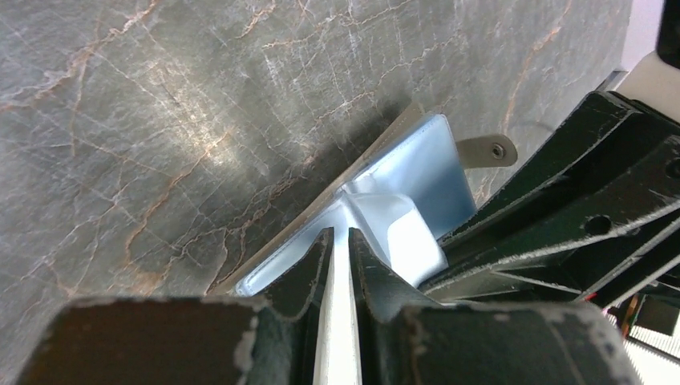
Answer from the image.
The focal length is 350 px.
pixel column 556, row 286 distance from lens - 6 inches
camera range to pixel column 500, row 270 - 6 inches
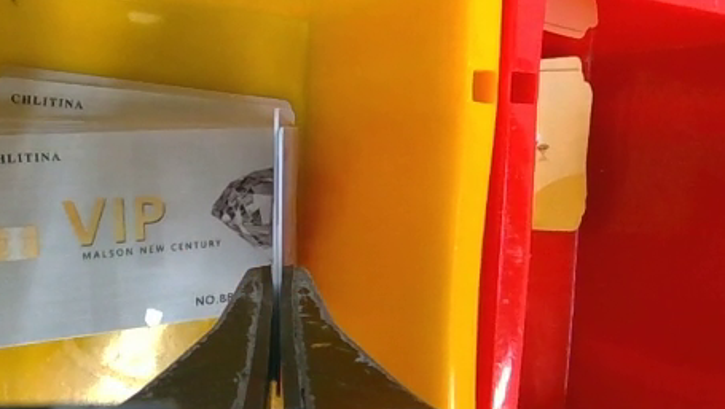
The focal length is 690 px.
pixel column 144, row 207 distance from lens - 7 inches
camera range to pixel column 670, row 253 - 10 inches
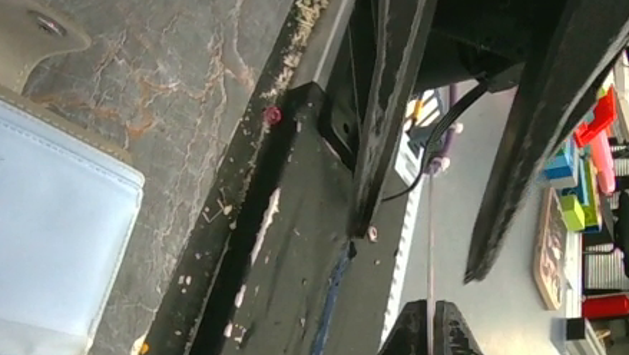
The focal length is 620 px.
pixel column 166, row 191 distance from lens - 10 inches
camera range to pixel column 522, row 96 - 5 inches
